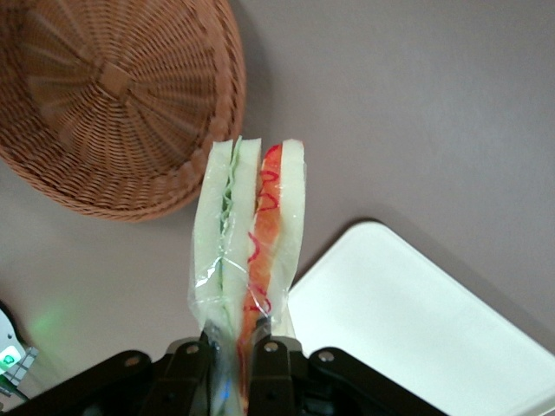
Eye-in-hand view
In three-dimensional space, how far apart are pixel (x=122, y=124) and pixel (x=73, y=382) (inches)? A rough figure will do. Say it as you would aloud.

thirteen inches

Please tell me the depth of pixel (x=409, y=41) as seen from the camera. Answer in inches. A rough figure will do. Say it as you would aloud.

thirteen inches

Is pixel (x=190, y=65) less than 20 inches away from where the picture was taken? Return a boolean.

true

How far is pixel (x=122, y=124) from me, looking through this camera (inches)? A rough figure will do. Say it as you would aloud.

fourteen inches

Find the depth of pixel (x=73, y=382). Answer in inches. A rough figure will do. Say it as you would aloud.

four inches

